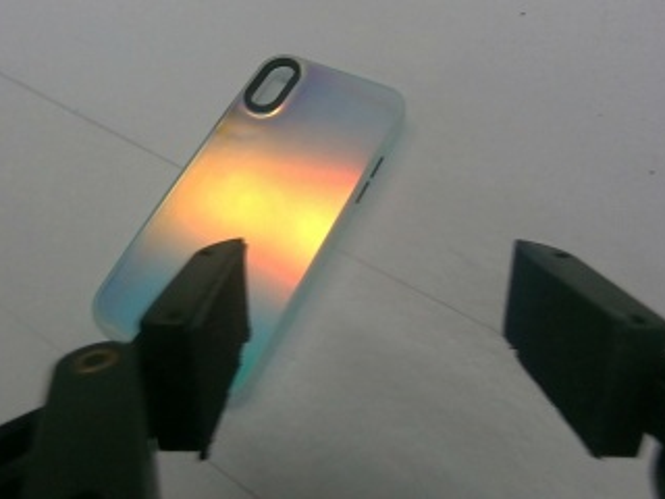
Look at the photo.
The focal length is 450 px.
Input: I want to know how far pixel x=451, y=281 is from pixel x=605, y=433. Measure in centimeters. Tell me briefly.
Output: The actual distance between pixel x=451, y=281 and pixel x=605, y=433 is close to 10.5cm.
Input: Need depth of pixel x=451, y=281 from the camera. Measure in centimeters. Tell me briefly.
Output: Pixel x=451, y=281 lies at roughly 17.5cm from the camera.
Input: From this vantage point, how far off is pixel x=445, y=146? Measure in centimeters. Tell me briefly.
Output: Relative to the camera, pixel x=445, y=146 sits at a depth of 19.5cm.
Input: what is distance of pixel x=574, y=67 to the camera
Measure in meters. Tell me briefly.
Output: From where the picture was taken, pixel x=574, y=67 is about 0.201m away.
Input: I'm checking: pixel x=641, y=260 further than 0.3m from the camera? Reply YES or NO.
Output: NO
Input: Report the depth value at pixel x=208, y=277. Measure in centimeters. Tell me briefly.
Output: The estimated depth of pixel x=208, y=277 from the camera is 8.2cm.
